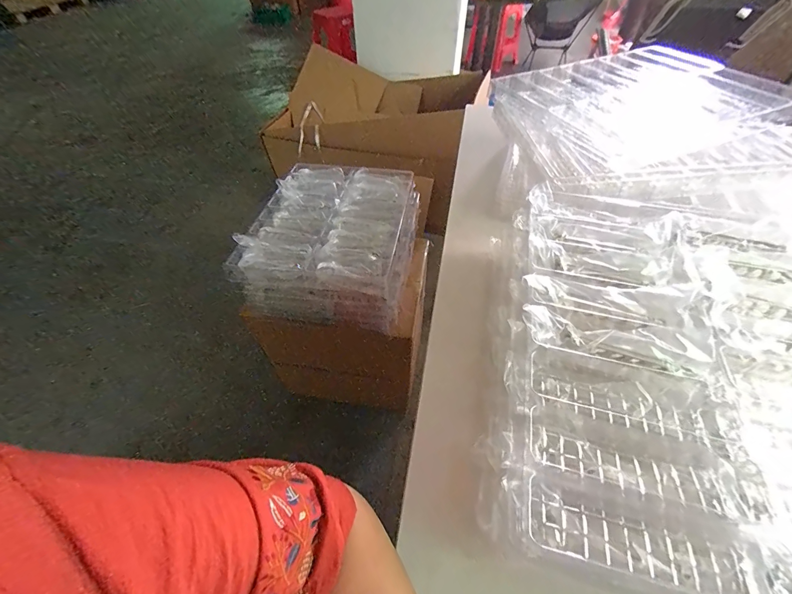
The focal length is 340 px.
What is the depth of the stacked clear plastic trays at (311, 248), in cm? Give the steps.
Edge pixels: (225, 261), (411, 261)
Real span ≈ 45.5 cm
Apparent span = 411 − 225 = 186 px
Depth = focal length × real span / apparent span = 340 × 45.5 / 186 = 83.2 cm
